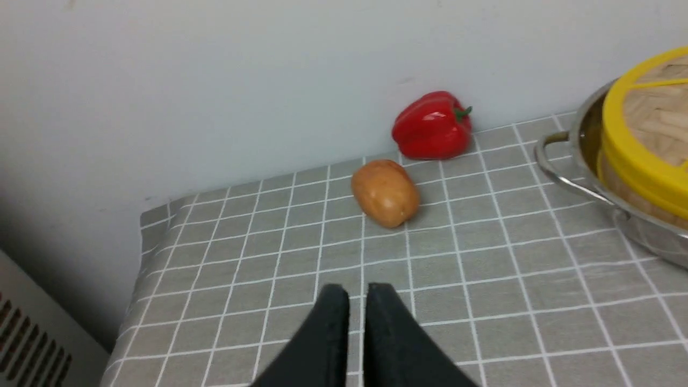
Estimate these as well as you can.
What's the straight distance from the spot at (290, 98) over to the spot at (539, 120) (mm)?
300
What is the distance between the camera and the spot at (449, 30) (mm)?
523
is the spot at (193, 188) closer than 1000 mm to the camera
yes
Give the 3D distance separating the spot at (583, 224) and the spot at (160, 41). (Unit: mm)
472
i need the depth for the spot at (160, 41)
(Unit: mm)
533
